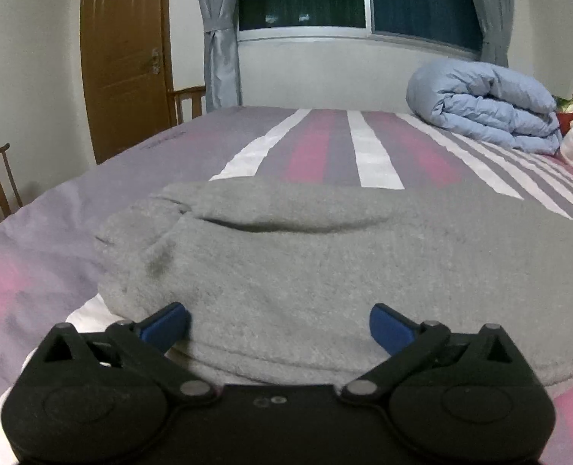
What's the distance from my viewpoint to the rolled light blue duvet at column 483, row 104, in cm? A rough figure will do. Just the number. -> 65
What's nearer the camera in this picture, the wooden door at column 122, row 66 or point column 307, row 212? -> point column 307, row 212
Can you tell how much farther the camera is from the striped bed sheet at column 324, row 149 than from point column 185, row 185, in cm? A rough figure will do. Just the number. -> 24
